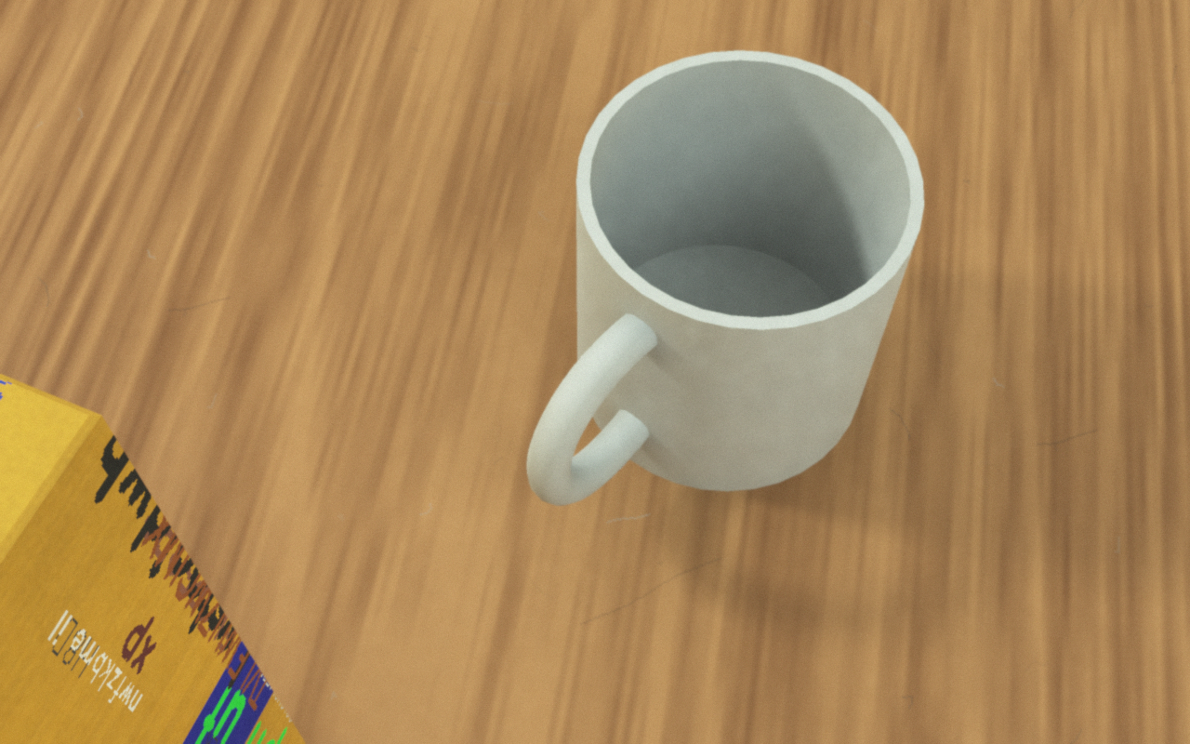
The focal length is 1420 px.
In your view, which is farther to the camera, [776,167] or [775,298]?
[775,298]

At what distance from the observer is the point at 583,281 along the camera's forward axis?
33.4 centimetres

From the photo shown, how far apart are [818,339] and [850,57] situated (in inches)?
6.54

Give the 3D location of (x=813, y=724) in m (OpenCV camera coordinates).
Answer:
(0.052, 0.084, 0.339)

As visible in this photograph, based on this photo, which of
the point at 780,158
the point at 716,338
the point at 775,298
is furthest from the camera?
the point at 775,298

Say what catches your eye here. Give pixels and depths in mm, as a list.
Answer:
- mug (734, 235): 398 mm

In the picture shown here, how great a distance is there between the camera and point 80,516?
15.7cm

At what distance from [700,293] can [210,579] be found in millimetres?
150

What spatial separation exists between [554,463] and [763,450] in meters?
0.063

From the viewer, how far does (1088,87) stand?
1.436ft

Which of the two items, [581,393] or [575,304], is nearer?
[581,393]

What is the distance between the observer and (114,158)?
0.421 metres

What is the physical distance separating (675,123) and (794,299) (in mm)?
69

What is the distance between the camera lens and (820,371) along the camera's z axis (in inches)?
12.70

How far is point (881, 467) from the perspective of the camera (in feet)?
1.222

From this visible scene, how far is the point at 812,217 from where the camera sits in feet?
1.236

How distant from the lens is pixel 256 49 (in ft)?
1.453

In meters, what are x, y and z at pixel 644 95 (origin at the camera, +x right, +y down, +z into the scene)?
(0.012, -0.065, 0.335)
